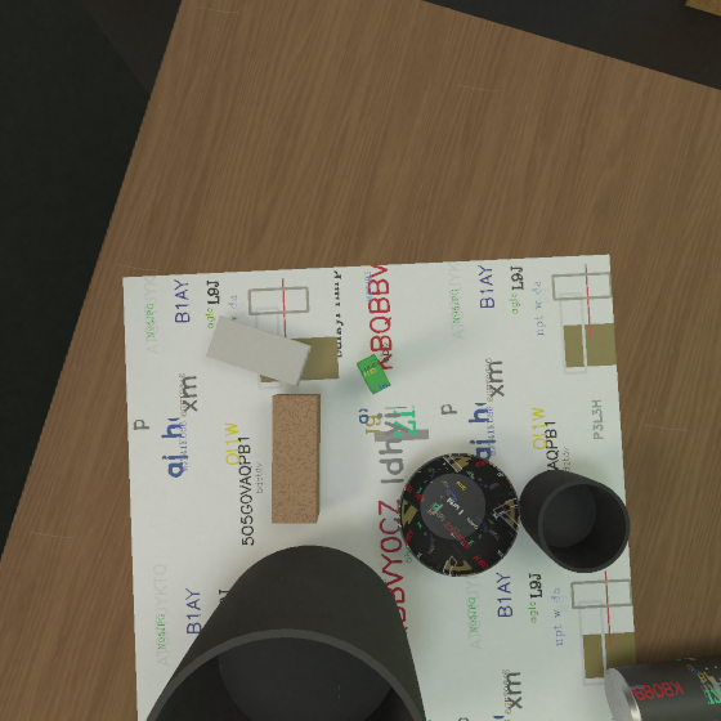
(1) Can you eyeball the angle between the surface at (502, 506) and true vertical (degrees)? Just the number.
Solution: 40
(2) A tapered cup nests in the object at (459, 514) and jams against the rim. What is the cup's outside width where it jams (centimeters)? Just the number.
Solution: 9.8
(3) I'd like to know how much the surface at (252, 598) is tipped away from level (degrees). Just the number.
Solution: 89
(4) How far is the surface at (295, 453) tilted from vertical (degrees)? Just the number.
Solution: 90
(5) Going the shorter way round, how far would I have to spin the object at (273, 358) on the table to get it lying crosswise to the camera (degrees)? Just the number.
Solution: 18
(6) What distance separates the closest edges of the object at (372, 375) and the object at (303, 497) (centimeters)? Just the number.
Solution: 4.1
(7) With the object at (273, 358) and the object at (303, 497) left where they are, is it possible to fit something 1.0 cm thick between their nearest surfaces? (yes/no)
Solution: no
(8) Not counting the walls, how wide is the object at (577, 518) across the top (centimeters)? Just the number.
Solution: 6.6
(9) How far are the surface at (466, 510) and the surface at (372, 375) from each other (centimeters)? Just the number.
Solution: 15.8
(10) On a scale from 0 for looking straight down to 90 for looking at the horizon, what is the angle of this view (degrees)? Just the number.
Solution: 2
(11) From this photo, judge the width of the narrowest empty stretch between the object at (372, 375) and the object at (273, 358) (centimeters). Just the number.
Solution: 4.4
